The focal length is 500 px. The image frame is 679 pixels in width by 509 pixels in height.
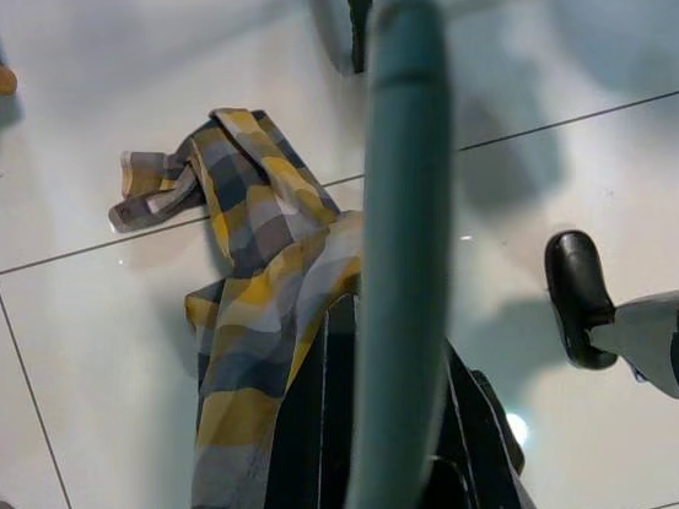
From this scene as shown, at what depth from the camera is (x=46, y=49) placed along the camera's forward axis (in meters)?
0.643

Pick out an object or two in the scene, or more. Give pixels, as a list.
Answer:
- teal hanger (399,260)

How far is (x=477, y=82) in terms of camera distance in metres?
0.651

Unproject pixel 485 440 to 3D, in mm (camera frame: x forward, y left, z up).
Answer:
(73, -21, -27)

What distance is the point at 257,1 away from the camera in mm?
638

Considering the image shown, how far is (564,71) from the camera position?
651 mm

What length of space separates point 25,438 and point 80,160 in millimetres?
394

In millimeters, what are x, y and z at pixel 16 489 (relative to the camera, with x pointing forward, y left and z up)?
(694, 451, -329)

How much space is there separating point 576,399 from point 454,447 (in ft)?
2.343

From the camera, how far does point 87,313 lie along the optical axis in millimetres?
675

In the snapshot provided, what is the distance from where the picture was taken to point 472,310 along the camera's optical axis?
2.224 feet

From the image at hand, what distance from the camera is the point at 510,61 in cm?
64.9

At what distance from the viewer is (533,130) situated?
2.158 ft

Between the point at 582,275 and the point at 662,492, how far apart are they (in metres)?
0.349

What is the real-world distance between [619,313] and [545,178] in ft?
0.715
